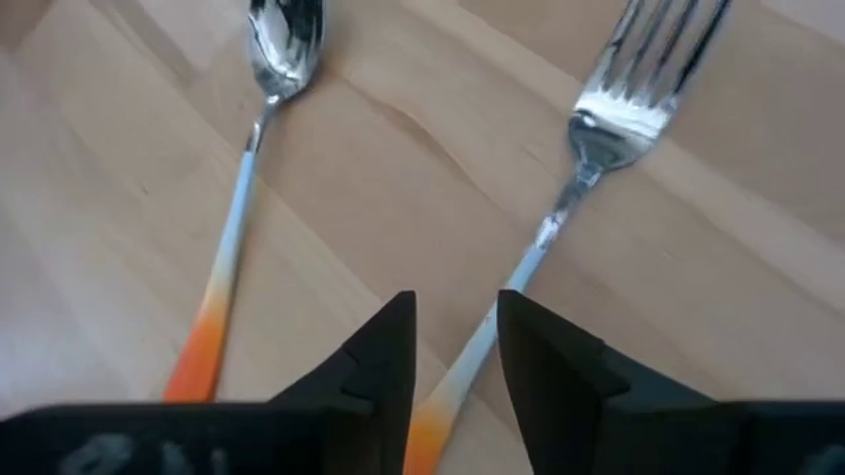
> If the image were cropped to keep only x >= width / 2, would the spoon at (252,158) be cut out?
yes
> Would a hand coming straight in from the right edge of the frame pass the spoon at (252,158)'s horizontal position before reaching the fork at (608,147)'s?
no
